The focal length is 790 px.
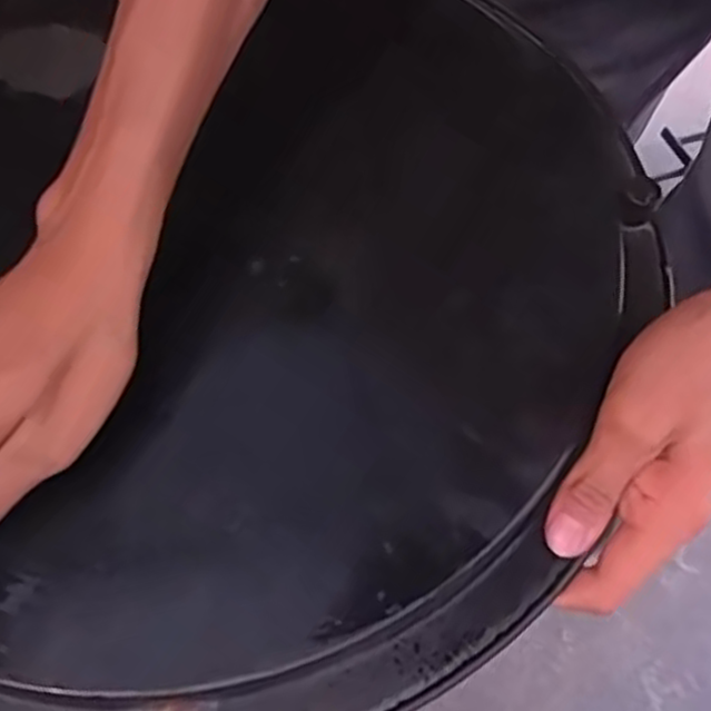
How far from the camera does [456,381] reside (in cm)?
33.7

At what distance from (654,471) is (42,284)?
24.4 cm

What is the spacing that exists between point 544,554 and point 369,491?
7.5 centimetres

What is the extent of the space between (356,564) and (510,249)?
162 millimetres

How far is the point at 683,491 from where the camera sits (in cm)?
31.0

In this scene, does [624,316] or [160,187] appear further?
[624,316]

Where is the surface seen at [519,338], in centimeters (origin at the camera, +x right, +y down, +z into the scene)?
(7.0, -0.8, 34.3)

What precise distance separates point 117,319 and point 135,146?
0.218 ft

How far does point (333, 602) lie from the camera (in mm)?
300

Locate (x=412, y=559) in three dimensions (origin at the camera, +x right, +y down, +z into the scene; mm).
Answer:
(21, 76, 304)

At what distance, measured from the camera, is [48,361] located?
0.288 m

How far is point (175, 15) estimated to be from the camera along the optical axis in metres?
0.298

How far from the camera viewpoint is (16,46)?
0.428m

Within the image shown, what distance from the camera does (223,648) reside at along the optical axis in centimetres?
30.0

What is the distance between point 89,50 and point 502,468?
0.311 metres

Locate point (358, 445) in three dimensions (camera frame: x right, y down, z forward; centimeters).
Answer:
(0.1, 3.7, 33.5)

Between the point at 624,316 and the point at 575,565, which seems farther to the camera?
the point at 624,316

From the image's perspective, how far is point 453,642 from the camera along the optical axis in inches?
12.34

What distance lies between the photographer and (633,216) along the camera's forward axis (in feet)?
1.288

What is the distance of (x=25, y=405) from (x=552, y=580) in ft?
0.694
